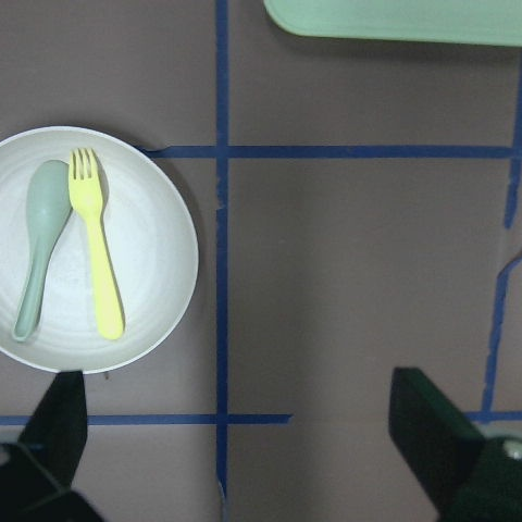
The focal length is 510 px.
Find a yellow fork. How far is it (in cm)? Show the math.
Location: (84, 171)
Endpoints: (78, 149), (109, 338)
Size in pixels = √((109 − 78)² + (338 − 149)²) = 192 px
Actual size ≈ 15.7 cm
Distance = focal length × actual size / size in pixels = 510 × 15.7 / 192 = 41.7 cm
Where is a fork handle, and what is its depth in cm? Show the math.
Location: (108, 303)
Endpoints: (92, 218), (113, 339)
Size in pixels = √((113 − 92)² + (339 − 218)²) = 123 px
Actual size ≈ 10.4 cm
Distance = focal length × actual size / size in pixels = 510 × 10.4 / 123 = 43.1 cm
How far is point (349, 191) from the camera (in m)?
0.417
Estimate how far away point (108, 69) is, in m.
0.394
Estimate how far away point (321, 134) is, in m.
0.406
